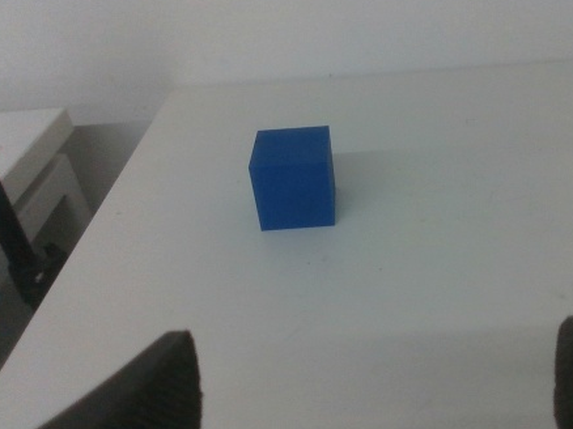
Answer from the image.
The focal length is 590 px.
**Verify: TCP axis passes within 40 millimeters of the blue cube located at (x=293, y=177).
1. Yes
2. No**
2

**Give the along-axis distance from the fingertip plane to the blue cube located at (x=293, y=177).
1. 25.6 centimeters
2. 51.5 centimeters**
1

